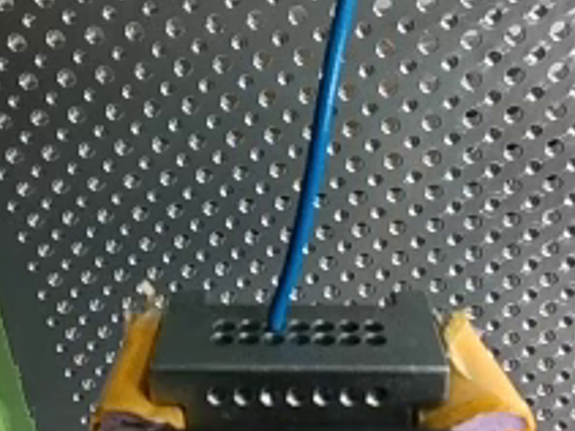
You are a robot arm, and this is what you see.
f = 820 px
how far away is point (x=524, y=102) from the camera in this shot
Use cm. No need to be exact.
Maybe 40 cm.
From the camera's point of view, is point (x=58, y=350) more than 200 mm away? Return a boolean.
true
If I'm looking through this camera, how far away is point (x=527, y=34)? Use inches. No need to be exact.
The depth is 15 in.
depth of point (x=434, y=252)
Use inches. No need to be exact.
18 in or so.
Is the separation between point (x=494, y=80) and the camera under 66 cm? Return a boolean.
true
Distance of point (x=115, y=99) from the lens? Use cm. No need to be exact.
It's 42 cm away.
